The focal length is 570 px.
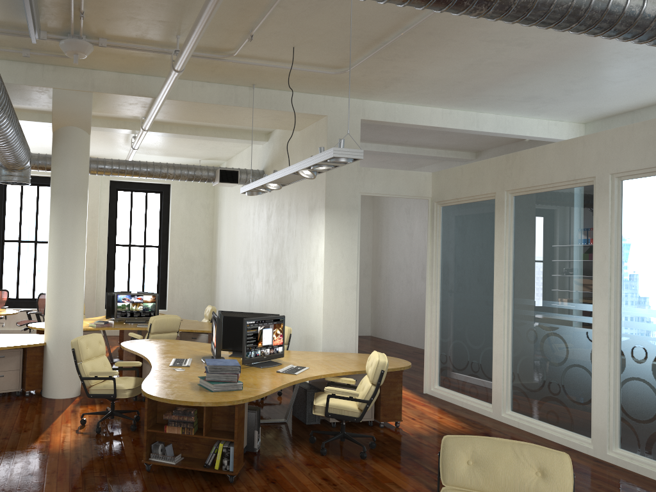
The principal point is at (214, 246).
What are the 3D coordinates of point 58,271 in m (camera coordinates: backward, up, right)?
(-7.73, -0.35, -2.12)

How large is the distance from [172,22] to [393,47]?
2558mm

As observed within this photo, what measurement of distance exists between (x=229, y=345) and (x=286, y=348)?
146 cm

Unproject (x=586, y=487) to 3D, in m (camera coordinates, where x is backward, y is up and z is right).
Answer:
(-5.07, -2.15, 3.32)

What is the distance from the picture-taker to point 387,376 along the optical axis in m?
6.75

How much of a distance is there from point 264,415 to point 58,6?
207 inches

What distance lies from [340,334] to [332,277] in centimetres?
85

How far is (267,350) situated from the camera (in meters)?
6.59

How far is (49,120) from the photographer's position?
10.0m

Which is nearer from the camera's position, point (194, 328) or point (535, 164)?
point (535, 164)

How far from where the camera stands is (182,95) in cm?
790

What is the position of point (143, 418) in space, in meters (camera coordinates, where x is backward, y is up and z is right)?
(-6.86, -2.08, -0.86)

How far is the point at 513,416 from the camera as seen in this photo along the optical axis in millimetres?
7056

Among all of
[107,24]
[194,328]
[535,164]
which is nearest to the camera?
[107,24]

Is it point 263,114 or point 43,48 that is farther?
point 263,114

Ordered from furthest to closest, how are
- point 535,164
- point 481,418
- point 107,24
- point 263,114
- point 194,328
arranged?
point 194,328 > point 263,114 > point 481,418 > point 535,164 > point 107,24

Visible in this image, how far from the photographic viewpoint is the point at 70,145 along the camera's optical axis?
7792mm

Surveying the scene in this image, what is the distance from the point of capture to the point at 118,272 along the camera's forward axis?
22.1 meters

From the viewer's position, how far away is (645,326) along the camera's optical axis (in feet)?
18.2

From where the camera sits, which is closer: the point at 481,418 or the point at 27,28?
the point at 27,28

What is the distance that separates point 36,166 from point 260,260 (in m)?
4.54

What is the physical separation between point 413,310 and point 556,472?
38.8ft

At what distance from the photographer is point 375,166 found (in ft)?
46.2
